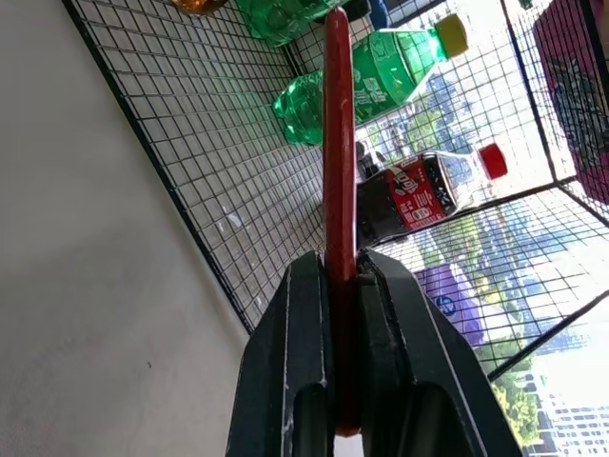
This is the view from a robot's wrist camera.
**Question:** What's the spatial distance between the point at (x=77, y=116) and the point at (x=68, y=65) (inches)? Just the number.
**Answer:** 0.9

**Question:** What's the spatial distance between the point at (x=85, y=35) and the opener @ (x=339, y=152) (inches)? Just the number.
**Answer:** 5.7

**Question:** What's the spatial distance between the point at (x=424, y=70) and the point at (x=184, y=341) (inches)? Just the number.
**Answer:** 9.9

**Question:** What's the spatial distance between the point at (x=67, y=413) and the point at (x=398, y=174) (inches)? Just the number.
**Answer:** 10.9

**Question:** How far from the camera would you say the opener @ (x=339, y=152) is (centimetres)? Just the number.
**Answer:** 7.9

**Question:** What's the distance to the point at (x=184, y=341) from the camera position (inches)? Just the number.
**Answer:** 6.3

